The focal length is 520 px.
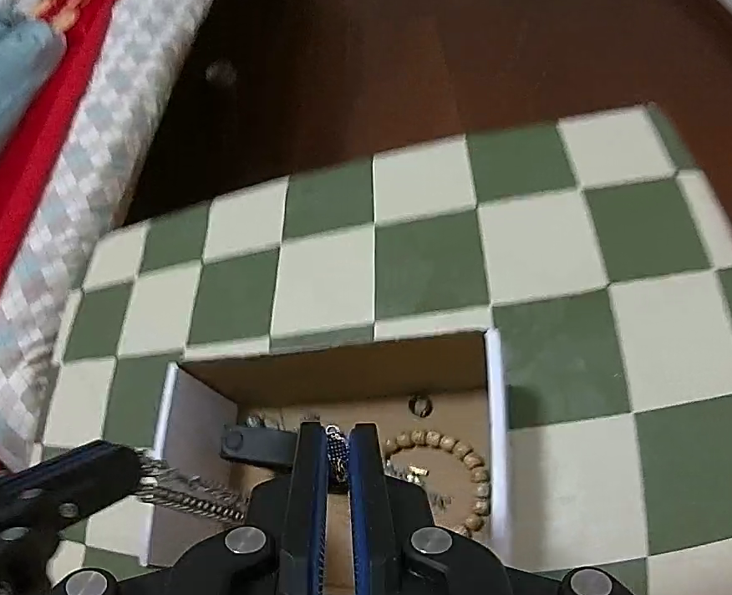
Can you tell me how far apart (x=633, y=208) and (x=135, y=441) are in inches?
15.27

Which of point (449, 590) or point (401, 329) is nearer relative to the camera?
point (449, 590)

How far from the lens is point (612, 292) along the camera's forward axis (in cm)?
28.6

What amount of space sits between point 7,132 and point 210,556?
2.631 ft

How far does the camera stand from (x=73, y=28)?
822mm

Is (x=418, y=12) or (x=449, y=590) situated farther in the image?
(x=418, y=12)

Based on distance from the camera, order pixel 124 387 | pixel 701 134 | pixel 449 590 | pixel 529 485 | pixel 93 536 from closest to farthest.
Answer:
pixel 449 590
pixel 529 485
pixel 93 536
pixel 124 387
pixel 701 134

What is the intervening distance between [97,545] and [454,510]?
258 millimetres

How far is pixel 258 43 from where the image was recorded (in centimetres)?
146.9

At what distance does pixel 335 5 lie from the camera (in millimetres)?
1448

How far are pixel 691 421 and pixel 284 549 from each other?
25.0 centimetres

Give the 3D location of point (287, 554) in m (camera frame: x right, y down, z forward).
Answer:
(-0.012, 0.041, 0.074)

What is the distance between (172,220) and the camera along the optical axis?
1.487 ft

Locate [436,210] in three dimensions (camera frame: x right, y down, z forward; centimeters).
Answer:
(5.0, -6.1, 35.8)

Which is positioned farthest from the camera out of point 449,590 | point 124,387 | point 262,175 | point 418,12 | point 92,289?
point 418,12

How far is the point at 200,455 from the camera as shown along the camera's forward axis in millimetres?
280

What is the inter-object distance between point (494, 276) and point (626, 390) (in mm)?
110

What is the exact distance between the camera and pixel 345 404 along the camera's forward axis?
30.7 cm

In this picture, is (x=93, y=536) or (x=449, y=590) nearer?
(x=449, y=590)

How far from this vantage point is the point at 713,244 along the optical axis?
10.87 inches

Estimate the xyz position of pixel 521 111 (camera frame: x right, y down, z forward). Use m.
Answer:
(0.323, -0.381, 0.978)

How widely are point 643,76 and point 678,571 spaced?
1.05 meters

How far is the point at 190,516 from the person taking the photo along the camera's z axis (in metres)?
0.26
